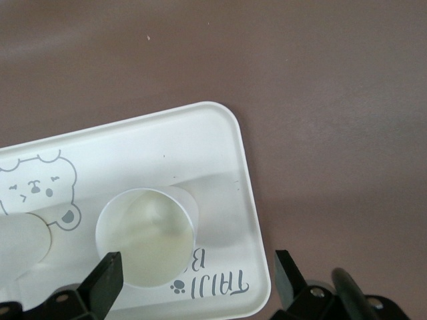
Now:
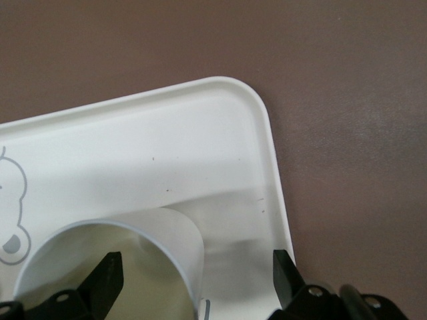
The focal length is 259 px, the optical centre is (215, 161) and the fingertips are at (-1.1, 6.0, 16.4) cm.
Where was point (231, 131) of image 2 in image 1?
[215, 137]
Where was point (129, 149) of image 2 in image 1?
[146, 150]
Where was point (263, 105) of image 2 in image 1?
[236, 120]
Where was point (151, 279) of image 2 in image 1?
[164, 235]
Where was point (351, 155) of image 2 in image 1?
[295, 151]
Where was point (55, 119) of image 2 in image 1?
[95, 130]
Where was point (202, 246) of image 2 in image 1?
[198, 210]
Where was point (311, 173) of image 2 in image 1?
[269, 163]
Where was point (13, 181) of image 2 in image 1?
[66, 173]
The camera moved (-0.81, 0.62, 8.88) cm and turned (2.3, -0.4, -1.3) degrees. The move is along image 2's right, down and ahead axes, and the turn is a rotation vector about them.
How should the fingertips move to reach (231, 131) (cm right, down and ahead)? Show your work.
In image 1: (215, 137)
Lens distortion: small, but the parallax is too slight for a reliable depth
Estimated depth ≈ 17.7 cm
Right of the camera = (x − centre x) × depth ÷ focal length = (231 − 215) × 17.7 ÷ 259 = 1.1 cm
Down from the camera = (y − centre y) × depth ÷ focal length = (131 − 161) × 17.7 ÷ 259 = -2.1 cm
Offset = (right, down, depth) − fingertips = (1.1, -2.1, 17.7) − (-1.1, 6.0, 16.4) = (2.2, -8.1, 1.3) cm
Between the fingers? no
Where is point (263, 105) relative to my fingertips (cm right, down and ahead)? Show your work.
In image 1: (236, 120)
Lens distortion: small
With the camera's turn undone = (236, 120) rotated by (-2.3, 0.4, 1.3) degrees = (239, 131)
Parallax in y = 131 − 105 = 26 px
Pixels from centre = 131 − 161 = -30 px
Depth = (focal length × move down − pixels from centre × move ahead) ÷ parallax = (259 × 0.62 − (-30) × 8.88) ÷ 26 = (160.58 − (-266.4)) ÷ 26 = 426.98 ÷ 26 = 16.4 cm
Right of the camera = (x − centre x) × depth ÷ focal length = (263 − 215) × 16.4 ÷ 259 = 3.0 cm
Down from the camera = (y − centre y) × depth ÷ focal length = (105 − 161) × 16.4 ÷ 259 = -3.5 cm
Offset = (right, down, depth) − fingertips = (3.0, -3.5, 16.4) − (-1.1, 6.0, 16.4) = (4.1, -9.5, 0.0) cm
Between the fingers? no
